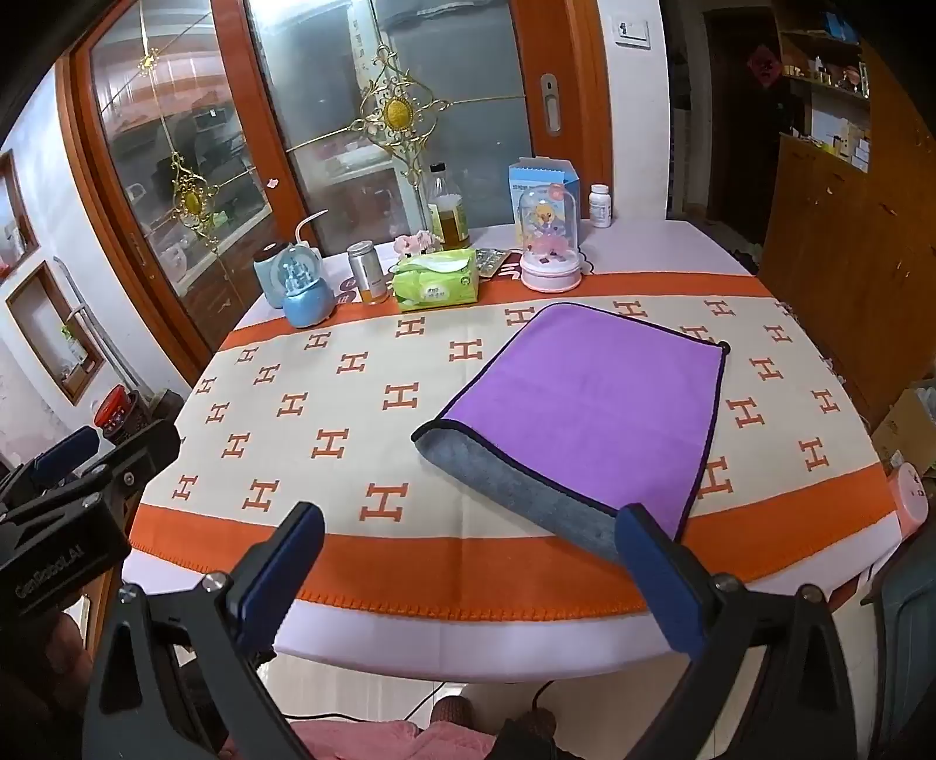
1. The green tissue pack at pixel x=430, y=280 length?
About 5.5 in, I think.
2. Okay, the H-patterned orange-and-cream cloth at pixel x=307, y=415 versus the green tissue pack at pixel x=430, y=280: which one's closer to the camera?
It looks like the H-patterned orange-and-cream cloth is nearer.
